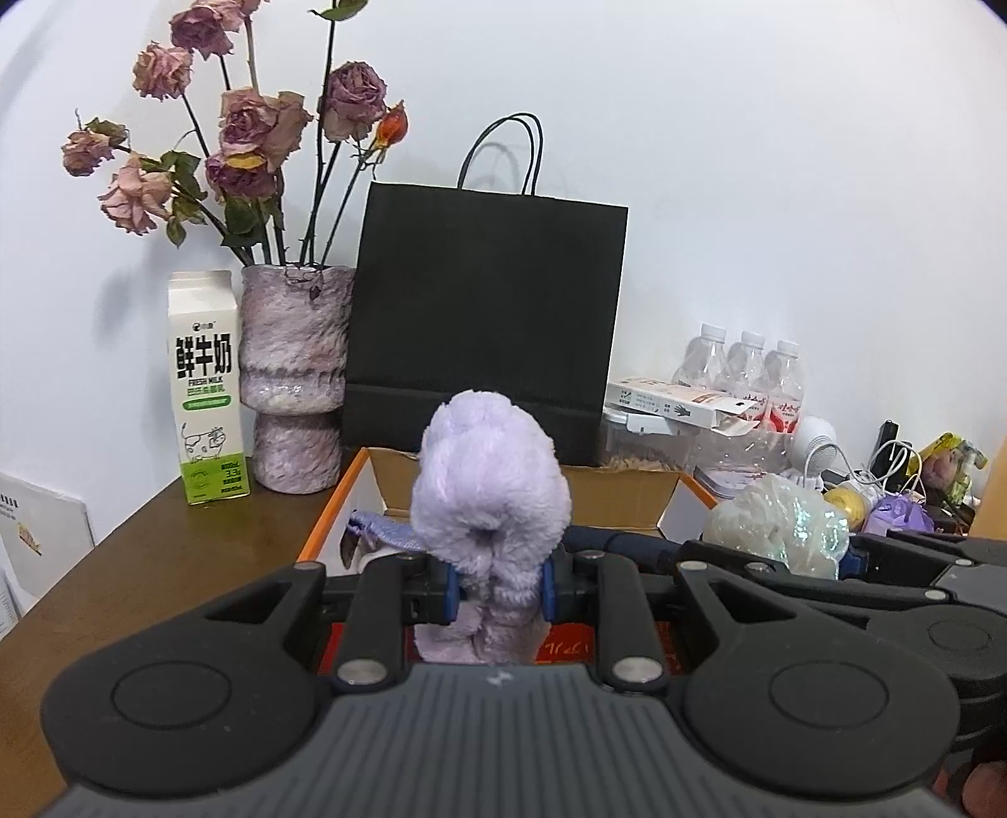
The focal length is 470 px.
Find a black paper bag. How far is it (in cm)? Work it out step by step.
Position in the image: (473, 291)
Edges: (351, 313), (612, 335)
Apparent size = √((612 - 351)² + (335 - 313)²) = 262 px
Physical size ≈ 25.0 cm
Depth = focal length · physical size / apparent size = 470 · 25.0 / 262 = 44.8 cm
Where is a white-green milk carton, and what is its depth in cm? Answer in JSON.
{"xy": [201, 299], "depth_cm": 37.7}
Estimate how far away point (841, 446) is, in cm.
61.2
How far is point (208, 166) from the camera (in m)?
0.291
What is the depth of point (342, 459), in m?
0.468
